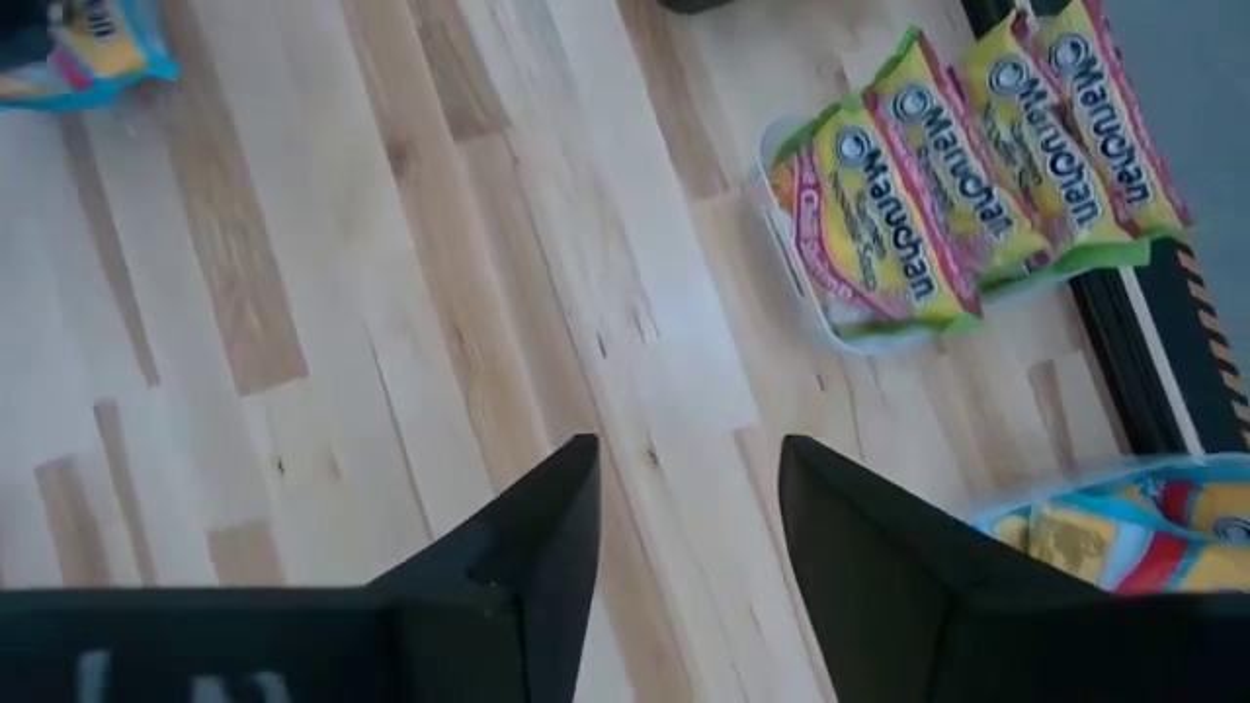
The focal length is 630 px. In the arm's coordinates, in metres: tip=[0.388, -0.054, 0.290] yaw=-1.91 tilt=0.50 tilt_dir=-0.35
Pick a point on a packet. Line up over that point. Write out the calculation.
Packet: pixel (913, 98)
Where the gripper would land: (647, 453)
Offset right in the image ≈ 0.137 m
Offset up in the image ≈ 0.186 m
Image right, in the arm's axes = (cos(yaw), sin(yaw)) = (cos(-1.91), sin(-1.91)) = (-0.333, -0.943)
Image up, in the arm's axes = (-sin(yaw), cos(yaw)) = (0.943, -0.333)
Move = offset right * image right + offset up * image up = 0.137 * (-0.333, -0.943) + 0.186 * (0.943, -0.333) = (0.130, -0.191) m
Target = tip + move = (0.388, -0.054) + (0.130, -0.191) = (0.518, -0.245) m
Length of the move = sqrt(0.130^2 + (-0.191)^2) = 0.231 m
Lined up to begin with (within 0.02 m)? 0.231 >= 0.02, so no
